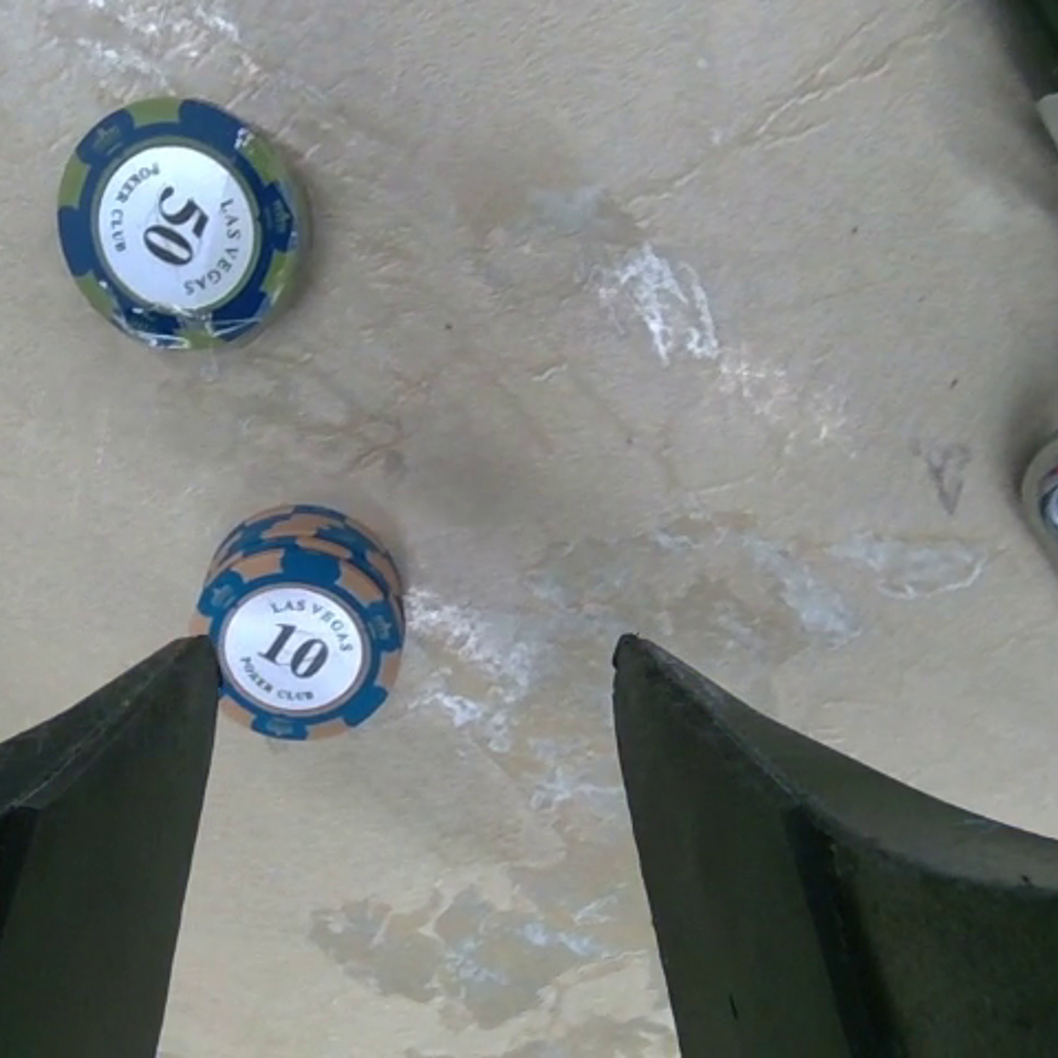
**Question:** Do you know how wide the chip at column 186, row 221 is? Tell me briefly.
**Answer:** Probably around 0.04m.

